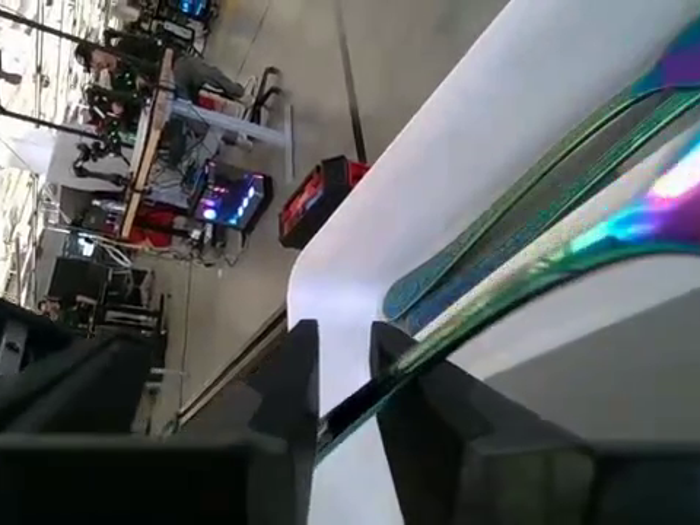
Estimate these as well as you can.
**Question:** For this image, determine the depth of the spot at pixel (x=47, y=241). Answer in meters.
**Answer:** Estimated at 4.173 m.

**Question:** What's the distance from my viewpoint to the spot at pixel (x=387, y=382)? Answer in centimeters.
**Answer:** Maybe 8.9 cm.

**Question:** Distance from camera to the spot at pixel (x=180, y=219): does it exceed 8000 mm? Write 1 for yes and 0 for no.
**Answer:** 0

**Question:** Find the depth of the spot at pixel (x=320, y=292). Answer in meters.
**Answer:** I'd estimate 0.231 m.

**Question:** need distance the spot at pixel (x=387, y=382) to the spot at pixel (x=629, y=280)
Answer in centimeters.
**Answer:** My estimate is 8.9 cm.

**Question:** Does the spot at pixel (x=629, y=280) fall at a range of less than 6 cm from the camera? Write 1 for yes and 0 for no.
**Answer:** 0

